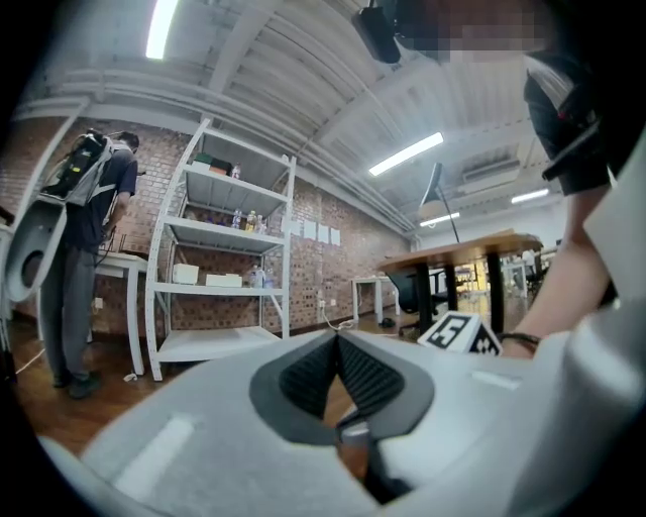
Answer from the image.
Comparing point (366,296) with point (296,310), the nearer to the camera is point (296,310).
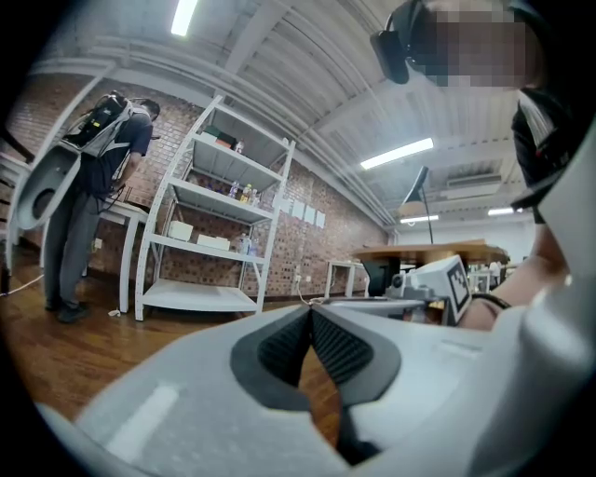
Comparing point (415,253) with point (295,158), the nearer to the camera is point (415,253).
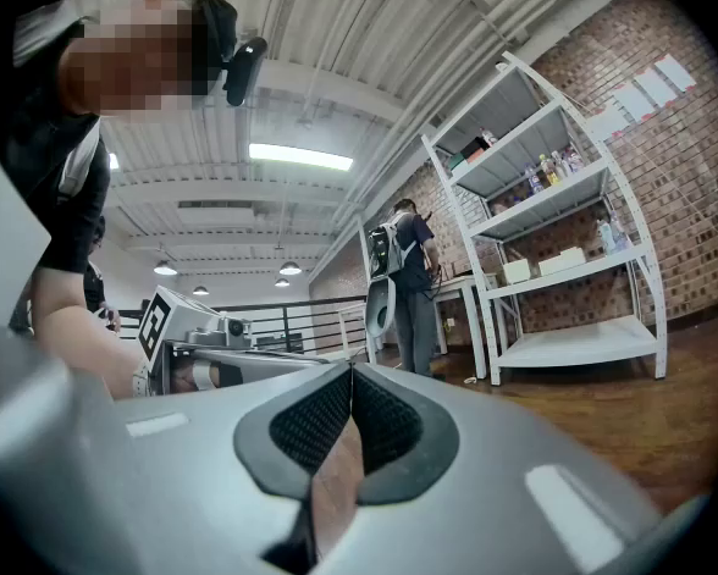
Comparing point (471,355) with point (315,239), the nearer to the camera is point (471,355).
